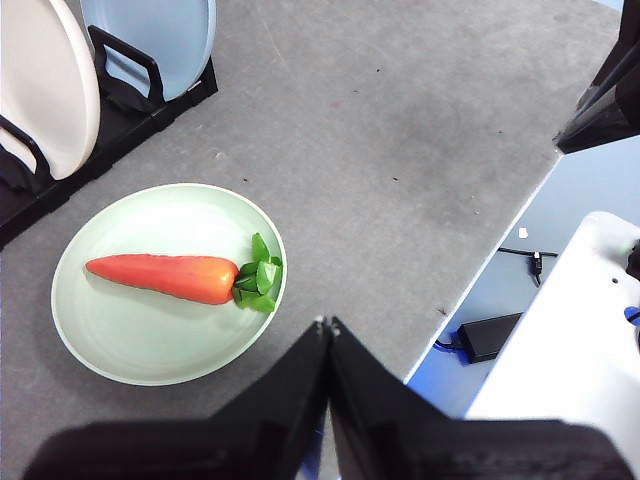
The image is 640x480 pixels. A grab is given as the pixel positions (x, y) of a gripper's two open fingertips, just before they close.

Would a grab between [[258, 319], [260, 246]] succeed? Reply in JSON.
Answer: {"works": false, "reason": "slips"}

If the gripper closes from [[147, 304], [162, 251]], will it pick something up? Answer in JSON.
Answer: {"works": true}

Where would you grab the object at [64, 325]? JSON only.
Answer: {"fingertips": [[144, 315], [208, 245]]}

